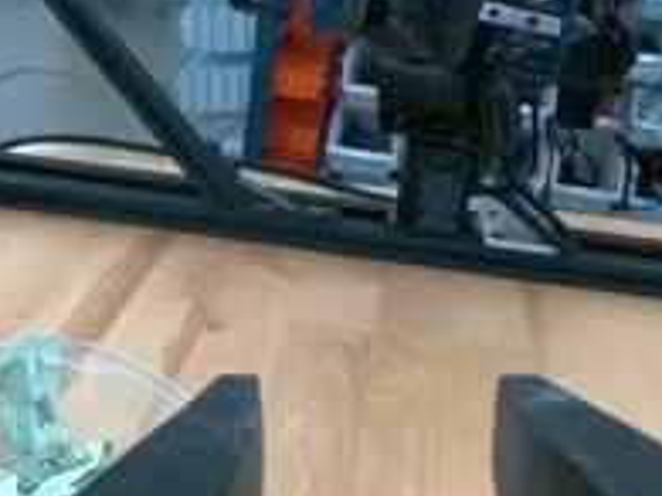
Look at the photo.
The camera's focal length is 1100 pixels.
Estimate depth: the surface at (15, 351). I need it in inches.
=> 17.4 inches.
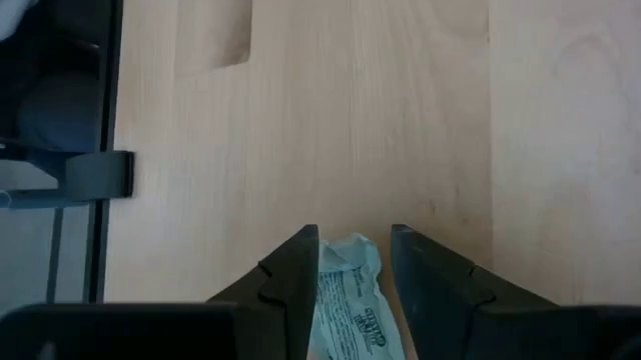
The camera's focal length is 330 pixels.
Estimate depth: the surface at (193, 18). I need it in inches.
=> 6.0 inches.
